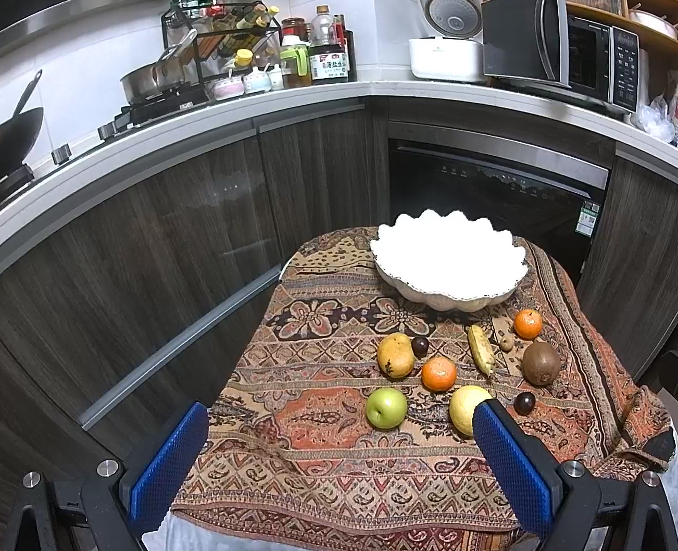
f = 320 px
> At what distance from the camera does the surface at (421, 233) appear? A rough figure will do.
About 64 centimetres
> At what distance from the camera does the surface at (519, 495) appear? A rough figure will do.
About 6 centimetres
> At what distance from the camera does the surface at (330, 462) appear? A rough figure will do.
About 32 centimetres
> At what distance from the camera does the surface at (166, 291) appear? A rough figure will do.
About 53 centimetres
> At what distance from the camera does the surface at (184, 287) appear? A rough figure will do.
About 56 centimetres
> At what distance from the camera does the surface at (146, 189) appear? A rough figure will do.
About 44 centimetres
